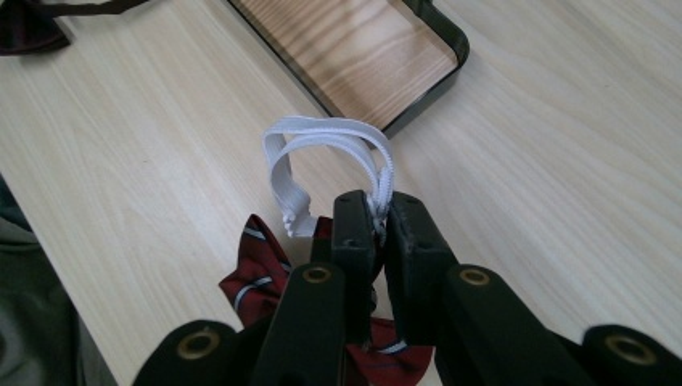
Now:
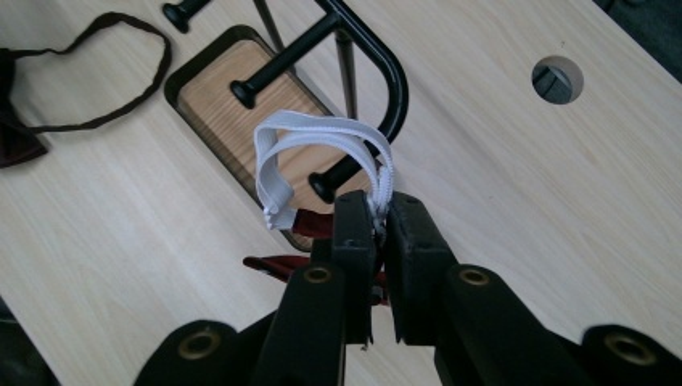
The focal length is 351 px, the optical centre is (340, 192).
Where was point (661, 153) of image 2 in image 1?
out of view
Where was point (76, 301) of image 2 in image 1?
[91, 207]
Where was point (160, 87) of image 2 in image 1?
out of view
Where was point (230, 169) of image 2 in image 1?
[269, 53]
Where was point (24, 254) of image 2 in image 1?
[41, 154]
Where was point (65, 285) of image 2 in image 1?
[80, 188]
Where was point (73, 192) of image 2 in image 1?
[94, 86]
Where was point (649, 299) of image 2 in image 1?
out of view
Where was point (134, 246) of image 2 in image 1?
[156, 146]
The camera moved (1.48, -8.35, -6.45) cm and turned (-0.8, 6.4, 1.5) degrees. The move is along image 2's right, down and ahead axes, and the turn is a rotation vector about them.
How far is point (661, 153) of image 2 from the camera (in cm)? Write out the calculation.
Same point in image 1: out of view, so can't triangulate
Depth by eye ≈ 31.7 cm
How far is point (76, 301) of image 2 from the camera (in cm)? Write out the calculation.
Same point in image 1: (91, 207)
Lens distortion: small
With the camera's turn undone = (91, 207) rotated by (0.8, -6.4, -1.5) degrees = (27, 211)
Parallax in y = 211 - 301 = -90 px
Pixels from centre = 211 - 192 = 19 px
Depth = (focal length × move down - pixels from centre × move ahead) / parallax = (351 × (-8.35) - 19 × (-6.45)) / (-90) = (-2930.85 - (-122.55)) / (-90) = -2808.3 / (-90) = 31.2 cm
